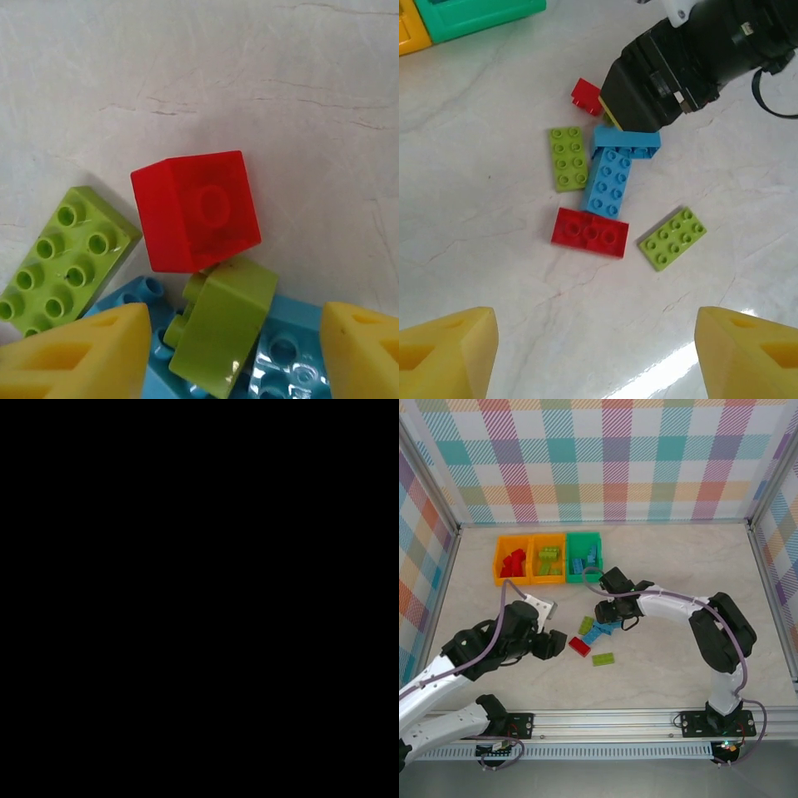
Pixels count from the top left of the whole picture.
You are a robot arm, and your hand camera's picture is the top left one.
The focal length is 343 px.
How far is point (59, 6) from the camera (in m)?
0.135
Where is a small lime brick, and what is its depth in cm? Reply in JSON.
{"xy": [220, 325], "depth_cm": 9.6}
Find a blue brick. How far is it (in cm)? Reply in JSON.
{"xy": [289, 347], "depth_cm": 10.3}
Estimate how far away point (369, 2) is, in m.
0.110
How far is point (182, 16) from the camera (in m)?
0.124
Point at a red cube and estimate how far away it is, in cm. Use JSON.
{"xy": [198, 209], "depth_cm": 9.7}
